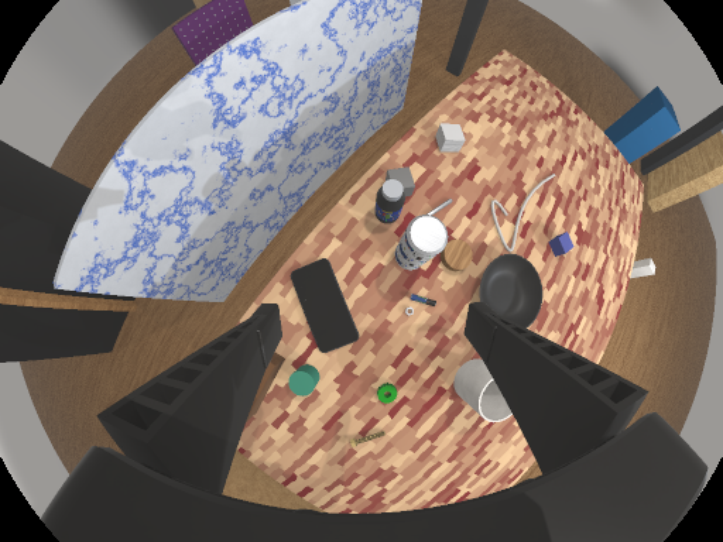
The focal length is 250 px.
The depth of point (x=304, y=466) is 37.7 cm.
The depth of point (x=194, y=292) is 79.9 cm.
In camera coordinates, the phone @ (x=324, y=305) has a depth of 41.2 cm.
